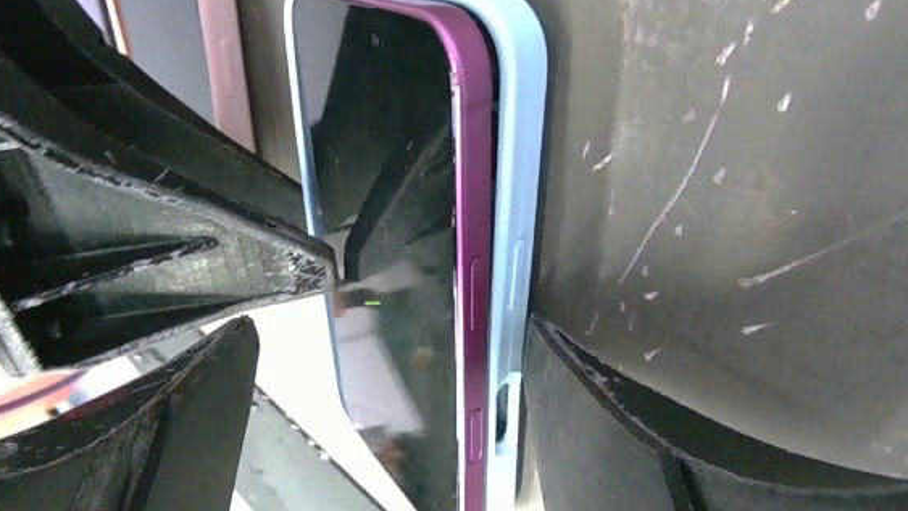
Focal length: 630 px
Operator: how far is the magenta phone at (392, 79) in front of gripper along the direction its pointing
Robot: 26 millimeters.
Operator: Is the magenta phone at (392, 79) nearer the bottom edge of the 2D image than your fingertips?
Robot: No.
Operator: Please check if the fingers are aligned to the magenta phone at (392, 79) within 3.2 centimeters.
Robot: No.
